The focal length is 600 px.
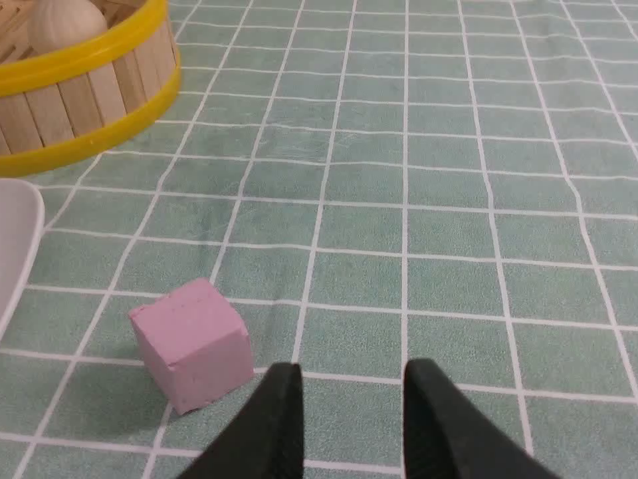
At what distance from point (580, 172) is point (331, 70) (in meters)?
0.213

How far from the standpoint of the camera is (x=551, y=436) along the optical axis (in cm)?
24.4

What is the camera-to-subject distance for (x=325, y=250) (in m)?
0.330

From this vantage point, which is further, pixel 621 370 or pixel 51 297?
pixel 51 297

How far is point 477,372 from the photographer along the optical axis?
26.8 centimetres

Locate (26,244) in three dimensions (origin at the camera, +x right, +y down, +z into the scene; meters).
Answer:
(-0.145, 0.003, 0.304)

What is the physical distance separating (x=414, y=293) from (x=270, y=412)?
219 millimetres

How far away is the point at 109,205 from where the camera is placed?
363mm

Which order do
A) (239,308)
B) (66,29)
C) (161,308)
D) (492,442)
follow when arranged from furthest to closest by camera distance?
(66,29)
(239,308)
(161,308)
(492,442)

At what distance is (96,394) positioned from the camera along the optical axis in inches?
10.35

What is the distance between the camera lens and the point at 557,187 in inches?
14.56

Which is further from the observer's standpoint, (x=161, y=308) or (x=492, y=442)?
(x=161, y=308)

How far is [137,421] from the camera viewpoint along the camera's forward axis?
9.94 inches

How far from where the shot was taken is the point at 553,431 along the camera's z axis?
0.245m

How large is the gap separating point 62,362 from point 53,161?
0.160 m

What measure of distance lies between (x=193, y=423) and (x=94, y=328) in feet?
0.251

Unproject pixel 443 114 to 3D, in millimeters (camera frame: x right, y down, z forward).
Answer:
(90, -91, 438)

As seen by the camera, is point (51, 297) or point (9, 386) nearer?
point (9, 386)

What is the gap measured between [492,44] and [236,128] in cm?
24.7

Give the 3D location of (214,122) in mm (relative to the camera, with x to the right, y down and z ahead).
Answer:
(-75, -83, 433)

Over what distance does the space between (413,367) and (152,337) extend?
153 mm

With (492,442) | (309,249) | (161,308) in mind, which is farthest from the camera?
(309,249)

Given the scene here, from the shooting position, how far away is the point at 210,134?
421 mm
